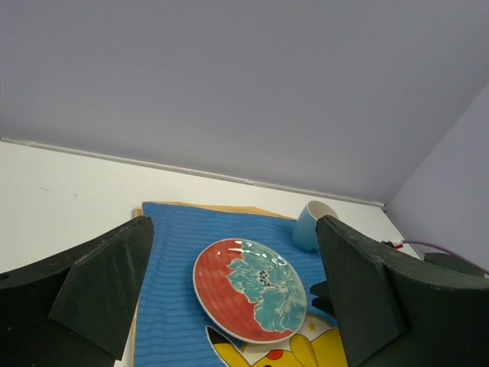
Q1. How about the plate, does it exceed 3.8 inches across?
[a] No [b] Yes
A1. b

Q2. Estimate the real-world distance between the mug at (304, 238) and the placemat at (172, 332).
[a] 28 inches [b] 3 inches [c] 14 inches [d] 7 inches
A2. c

Q3. For the mug and the placemat at (172, 332), which is farther from the camera?
[a] the mug [b] the placemat
A3. a

